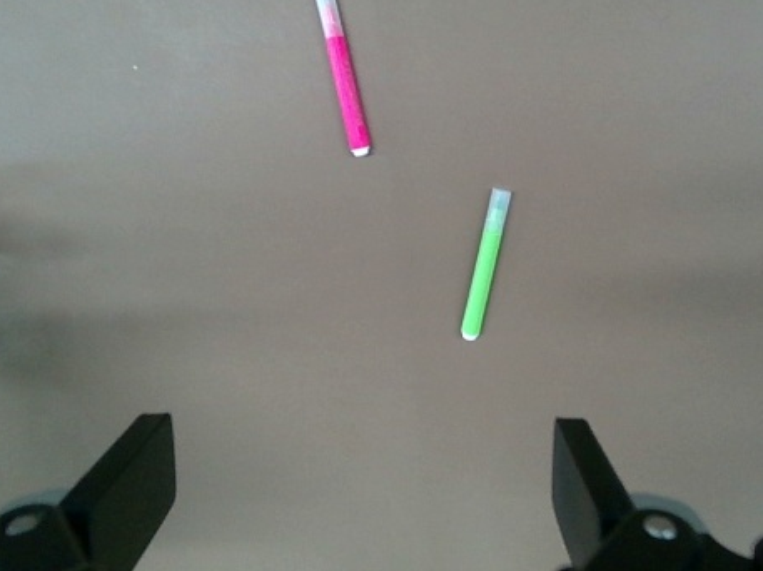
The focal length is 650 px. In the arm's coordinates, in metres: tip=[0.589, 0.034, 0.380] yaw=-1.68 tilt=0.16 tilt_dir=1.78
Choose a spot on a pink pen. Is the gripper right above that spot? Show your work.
Pink pen: pixel (359, 139)
Where the gripper would land: (463, 195)
Error right in the image: about -0.084 m
Error up in the image: about 0.048 m
Image right, in the arm's axes = (cos(yaw), sin(yaw)) = (cos(-1.68), sin(-1.68)) = (-0.109, -0.994)
Image up, in the arm's axes = (-sin(yaw), cos(yaw)) = (0.994, -0.109)
Move = error right * image right + error up * image up = -0.084 * (-0.109, -0.994) + 0.048 * (0.994, -0.109) = (0.057, 0.078) m
Target = tip + move = (0.589, 0.034) + (0.057, 0.078) = (0.646, 0.112) m
Length of the move = sqrt(0.057^2 + 0.078^2) = 0.097 m
Lined up (within 0.02 m)? 0.097 >= 0.02, so no
